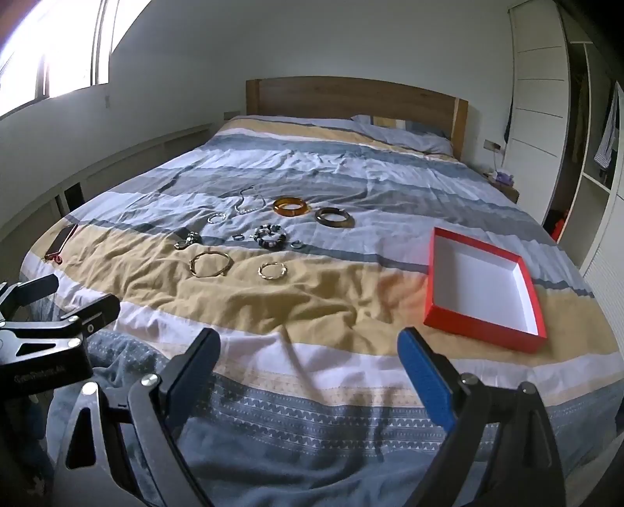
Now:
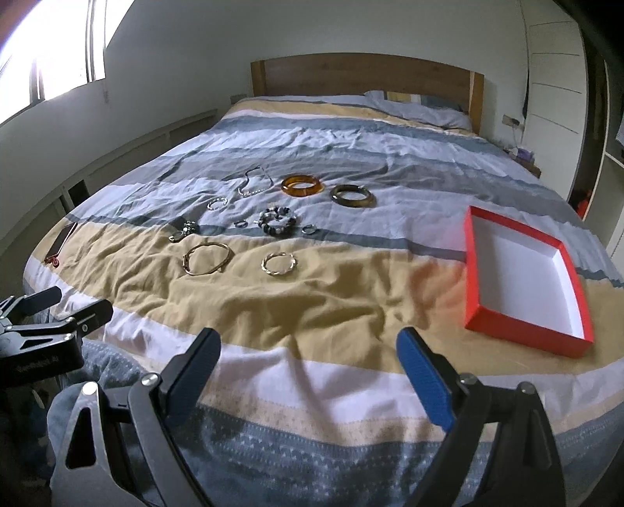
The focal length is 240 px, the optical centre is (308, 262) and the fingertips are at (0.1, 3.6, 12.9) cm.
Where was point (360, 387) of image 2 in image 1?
[337, 363]
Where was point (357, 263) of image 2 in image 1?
[336, 272]
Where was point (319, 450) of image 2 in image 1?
[307, 407]
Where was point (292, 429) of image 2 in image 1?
[285, 392]
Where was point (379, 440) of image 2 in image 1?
[352, 403]
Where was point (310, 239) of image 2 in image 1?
[297, 252]
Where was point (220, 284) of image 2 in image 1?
[225, 284]
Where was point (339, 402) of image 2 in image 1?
[321, 374]
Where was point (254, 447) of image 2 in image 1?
[256, 407]
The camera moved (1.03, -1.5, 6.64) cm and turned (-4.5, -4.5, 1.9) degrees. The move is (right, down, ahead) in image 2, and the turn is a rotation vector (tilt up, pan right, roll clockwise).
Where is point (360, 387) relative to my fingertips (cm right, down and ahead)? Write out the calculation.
Same point in image 1: (337, 363)
Lens distortion: too large to triangulate
Depth by eye ≈ 17.4 cm
Right of the camera ≈ 4.2 cm
Down from the camera ≈ 10.1 cm
Offset = (right, down, depth) - fingertips = (4.2, 10.1, 17.4) - (0.1, 3.6, 12.9) = (4.1, 6.5, 4.5) cm
Between the fingers? no
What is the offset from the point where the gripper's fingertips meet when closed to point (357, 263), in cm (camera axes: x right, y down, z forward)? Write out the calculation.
Same point in image 1: (336, 272)
Lens distortion: small
Corrected for the turn = (336, 272) rotated by (4.5, 4.5, -1.9) degrees = (355, 252)
Disparity in y = 252 - 263 = -11 px
Pixels from centre = 252 - 262 = -10 px
Depth = (focal length * move down - pixels from centre * move ahead) / disparity = (240 * (-1.5) - (-10) * 6.64) / (-11) = (-360 - (-66.4)) / (-11) = -293.6 / (-11) = 26.7 cm
Right of the camera = (x - centre x) * depth / focal length = (357 - 308) * 26.7 / 240 = 5.5 cm
Down from the camera = (y - centre y) * depth / focal length = (263 - 262) * 26.7 / 240 = 0.1 cm
Offset = (right, down, depth) - fingertips = (5.5, 0.1, 26.7) - (0.1, 3.6, 12.9) = (5.4, -3.5, 13.8) cm
Between the fingers? no
